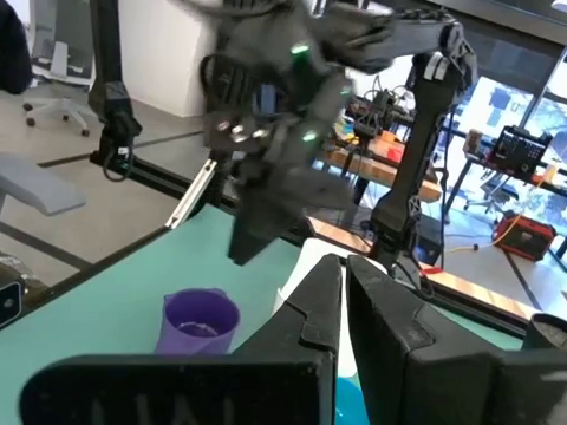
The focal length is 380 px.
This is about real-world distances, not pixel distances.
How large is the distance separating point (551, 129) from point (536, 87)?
42.1 centimetres

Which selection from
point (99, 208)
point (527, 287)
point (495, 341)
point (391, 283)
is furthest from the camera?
point (527, 287)

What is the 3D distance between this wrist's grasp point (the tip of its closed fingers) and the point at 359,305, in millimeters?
24

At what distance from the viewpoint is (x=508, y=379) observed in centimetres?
3.3

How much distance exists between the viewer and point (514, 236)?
333.8 centimetres

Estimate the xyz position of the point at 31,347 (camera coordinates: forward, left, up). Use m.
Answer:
(0.404, 0.252, -0.136)

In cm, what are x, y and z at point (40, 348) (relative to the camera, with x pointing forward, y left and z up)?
(40.6, 24.3, -13.7)

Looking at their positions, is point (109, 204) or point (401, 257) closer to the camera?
point (401, 257)

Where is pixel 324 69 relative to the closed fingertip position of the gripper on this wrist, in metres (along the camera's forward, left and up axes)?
(0.214, -0.015, 0.139)

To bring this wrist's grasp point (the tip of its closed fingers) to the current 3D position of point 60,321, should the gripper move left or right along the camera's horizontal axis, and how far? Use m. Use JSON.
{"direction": "left", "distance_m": 0.264}

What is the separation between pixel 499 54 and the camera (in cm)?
349.7

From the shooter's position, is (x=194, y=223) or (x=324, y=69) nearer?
(x=324, y=69)

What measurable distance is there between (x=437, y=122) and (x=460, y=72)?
8.0cm

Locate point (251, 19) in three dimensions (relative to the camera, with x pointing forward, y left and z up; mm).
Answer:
(301, 25, 150)

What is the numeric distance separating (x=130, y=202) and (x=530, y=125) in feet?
11.84

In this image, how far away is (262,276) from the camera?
2.067 feet

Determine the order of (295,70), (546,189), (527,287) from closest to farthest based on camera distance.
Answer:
1. (295,70)
2. (527,287)
3. (546,189)

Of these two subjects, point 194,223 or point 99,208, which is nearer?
point 194,223

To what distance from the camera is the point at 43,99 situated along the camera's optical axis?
11.358 feet

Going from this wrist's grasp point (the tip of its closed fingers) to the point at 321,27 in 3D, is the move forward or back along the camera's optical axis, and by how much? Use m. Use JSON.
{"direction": "forward", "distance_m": 0.237}

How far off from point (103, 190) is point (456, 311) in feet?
7.64

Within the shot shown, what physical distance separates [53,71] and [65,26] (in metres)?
0.38

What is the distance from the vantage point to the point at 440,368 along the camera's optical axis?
47mm

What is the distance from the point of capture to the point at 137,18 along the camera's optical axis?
3791mm

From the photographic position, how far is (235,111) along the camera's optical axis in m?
0.31

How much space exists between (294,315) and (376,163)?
5.799ft

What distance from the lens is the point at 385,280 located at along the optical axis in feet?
0.28
